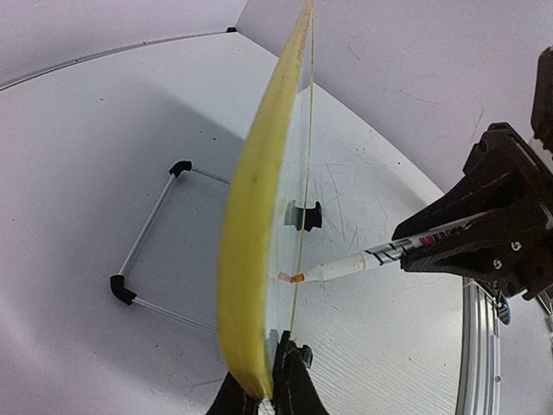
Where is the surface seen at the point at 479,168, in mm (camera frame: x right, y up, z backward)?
(116, 19, -133)

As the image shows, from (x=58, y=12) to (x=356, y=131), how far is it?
584 millimetres

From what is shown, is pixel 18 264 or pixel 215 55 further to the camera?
pixel 215 55

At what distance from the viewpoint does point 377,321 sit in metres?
0.304

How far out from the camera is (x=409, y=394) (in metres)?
0.256

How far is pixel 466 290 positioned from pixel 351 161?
0.317 meters

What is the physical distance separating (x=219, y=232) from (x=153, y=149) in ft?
0.408

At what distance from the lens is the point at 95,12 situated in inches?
13.34

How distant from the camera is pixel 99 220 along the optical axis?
0.233 meters

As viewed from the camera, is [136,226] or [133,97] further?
[133,97]

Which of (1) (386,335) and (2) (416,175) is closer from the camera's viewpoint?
(1) (386,335)

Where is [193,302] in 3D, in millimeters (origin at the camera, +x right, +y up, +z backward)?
(-63, -84, -232)

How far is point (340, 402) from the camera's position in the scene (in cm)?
22.4

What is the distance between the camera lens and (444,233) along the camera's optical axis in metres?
0.131

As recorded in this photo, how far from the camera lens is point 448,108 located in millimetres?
567

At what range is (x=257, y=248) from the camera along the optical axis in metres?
0.059

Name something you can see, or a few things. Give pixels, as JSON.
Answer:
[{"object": "wire stand", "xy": [149, 221]}]

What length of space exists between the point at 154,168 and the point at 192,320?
0.539 ft
